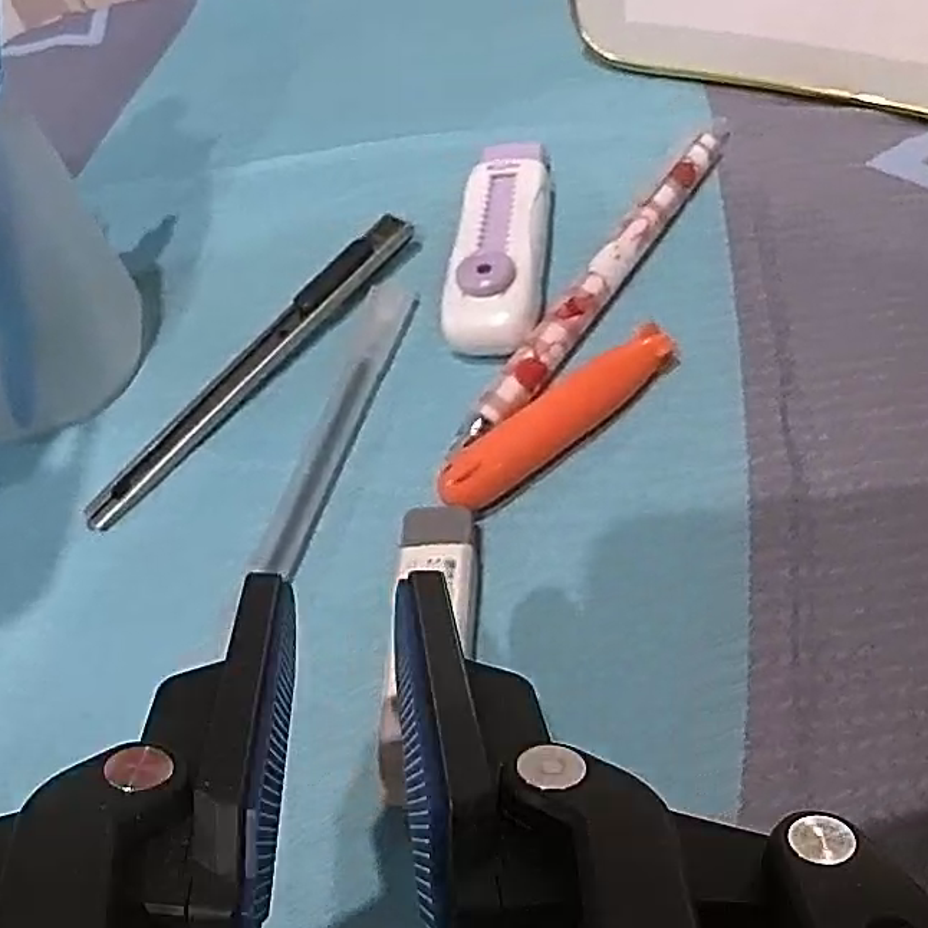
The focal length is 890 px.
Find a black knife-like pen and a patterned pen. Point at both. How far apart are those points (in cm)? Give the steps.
Black knife-like pen: at (256, 372), depth ≈ 24.6 cm
Patterned pen: at (608, 279), depth ≈ 22.5 cm
Offset across the image ≈ 9.7 cm
Depth offset = 24.6 - 22.5 = 2.1 cm
Straight-line distance = √(offset across the image² + depth offset²) = √(9.7² + 2.1²) = 9.9 cm
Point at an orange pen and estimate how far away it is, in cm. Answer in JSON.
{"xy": [558, 415], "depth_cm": 19.9}
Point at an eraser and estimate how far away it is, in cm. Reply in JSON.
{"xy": [441, 545], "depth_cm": 18.7}
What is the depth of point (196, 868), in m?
0.069
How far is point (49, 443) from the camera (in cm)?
26.1
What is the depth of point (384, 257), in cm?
25.9
